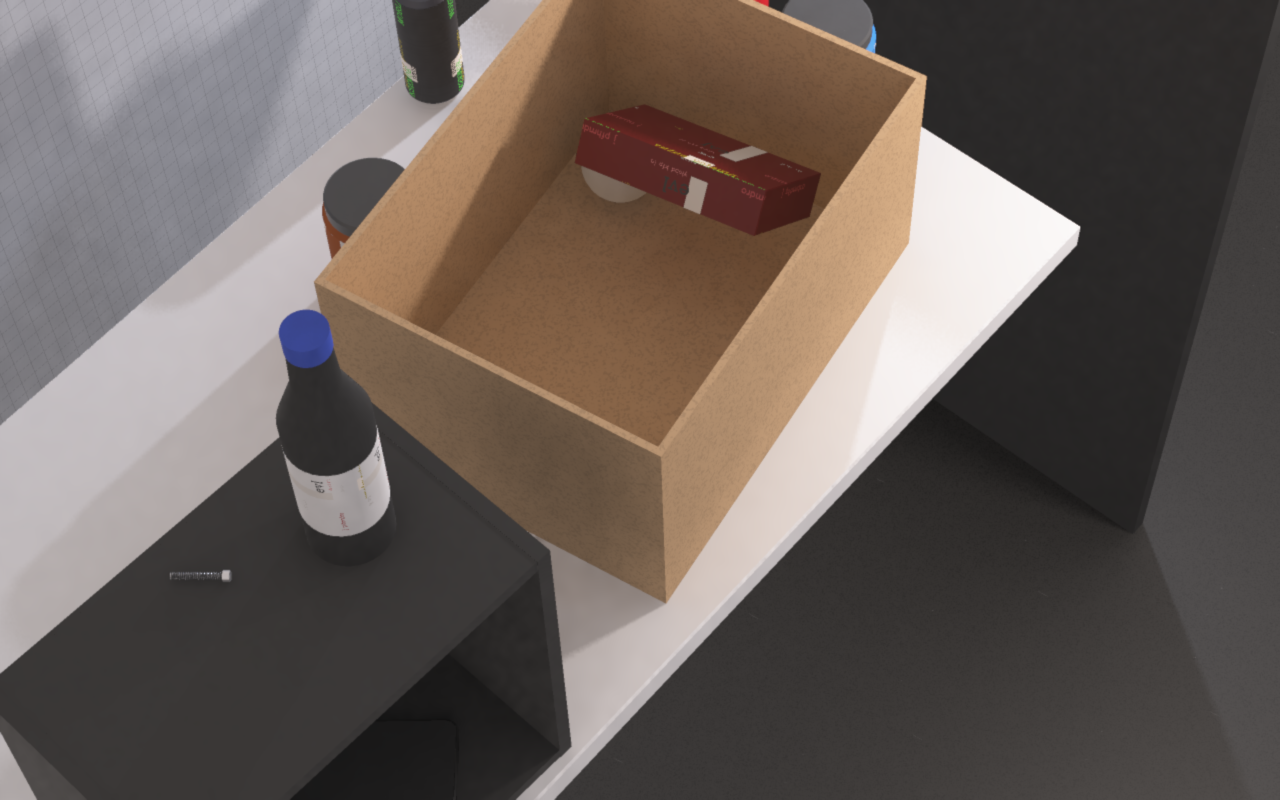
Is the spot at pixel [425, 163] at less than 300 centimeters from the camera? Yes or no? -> yes
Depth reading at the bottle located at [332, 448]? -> 158 centimeters
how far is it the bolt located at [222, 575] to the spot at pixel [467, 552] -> 16 centimeters
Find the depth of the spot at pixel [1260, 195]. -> 331 centimeters
